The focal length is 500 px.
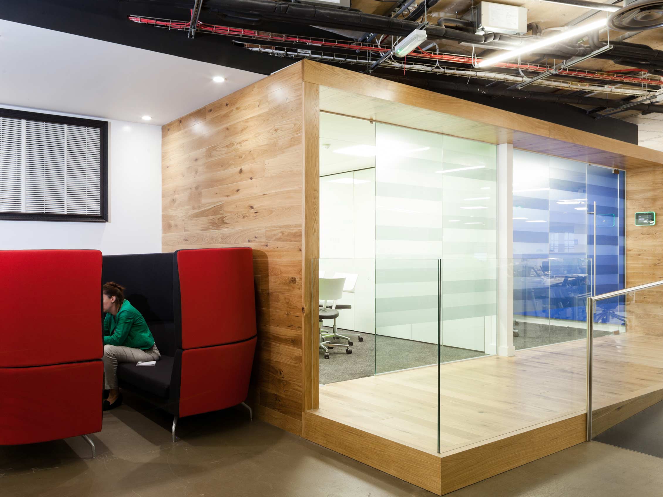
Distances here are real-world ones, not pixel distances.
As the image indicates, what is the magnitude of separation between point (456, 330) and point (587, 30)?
2631 millimetres

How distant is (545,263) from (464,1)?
8.36 ft

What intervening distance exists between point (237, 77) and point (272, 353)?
88.8 inches

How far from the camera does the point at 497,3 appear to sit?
4640 mm

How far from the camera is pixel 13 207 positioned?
15.7 ft

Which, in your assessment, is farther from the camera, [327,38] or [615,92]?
[615,92]

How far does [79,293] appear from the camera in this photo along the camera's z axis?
3.06 meters

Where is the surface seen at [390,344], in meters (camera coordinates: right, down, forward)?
(0.41, 0.67, 3.55)

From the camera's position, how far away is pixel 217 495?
2699mm

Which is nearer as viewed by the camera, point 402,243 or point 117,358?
point 117,358

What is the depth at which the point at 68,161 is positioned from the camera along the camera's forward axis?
5096 mm

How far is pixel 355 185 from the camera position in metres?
7.75

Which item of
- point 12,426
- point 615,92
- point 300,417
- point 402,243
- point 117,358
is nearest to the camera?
point 12,426

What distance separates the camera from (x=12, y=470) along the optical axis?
301cm

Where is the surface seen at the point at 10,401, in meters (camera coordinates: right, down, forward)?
(-1.90, 0.91, 2.91)

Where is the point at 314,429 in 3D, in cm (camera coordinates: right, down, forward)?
(-12, 126, 350)

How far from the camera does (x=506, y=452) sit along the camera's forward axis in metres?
3.09

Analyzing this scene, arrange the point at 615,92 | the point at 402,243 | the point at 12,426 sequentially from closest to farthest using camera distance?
the point at 12,426 < the point at 402,243 < the point at 615,92

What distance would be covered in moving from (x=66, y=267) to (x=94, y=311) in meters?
0.32

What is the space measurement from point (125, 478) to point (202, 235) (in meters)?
2.47

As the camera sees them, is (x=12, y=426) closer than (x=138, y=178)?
Yes

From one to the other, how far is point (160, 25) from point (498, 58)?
9.29 feet

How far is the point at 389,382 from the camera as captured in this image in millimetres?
3502
